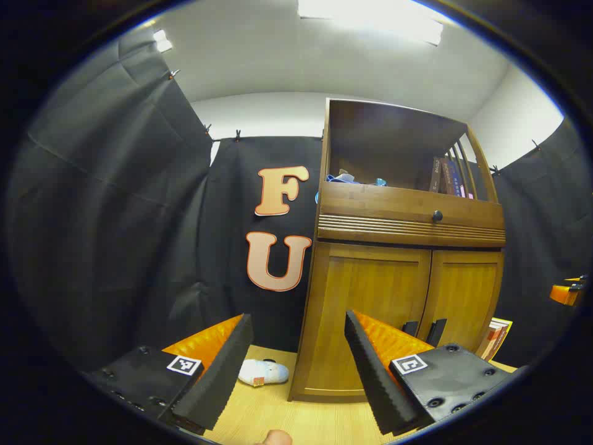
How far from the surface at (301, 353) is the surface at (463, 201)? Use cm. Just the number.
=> 60.0
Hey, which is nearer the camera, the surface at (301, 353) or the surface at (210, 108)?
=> surface at (301, 353)
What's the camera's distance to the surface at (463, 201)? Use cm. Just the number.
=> 38.1
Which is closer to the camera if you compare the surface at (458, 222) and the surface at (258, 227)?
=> surface at (458, 222)
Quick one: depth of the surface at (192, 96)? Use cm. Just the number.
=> 193.6
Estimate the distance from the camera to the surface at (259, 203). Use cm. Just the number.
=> 102.5
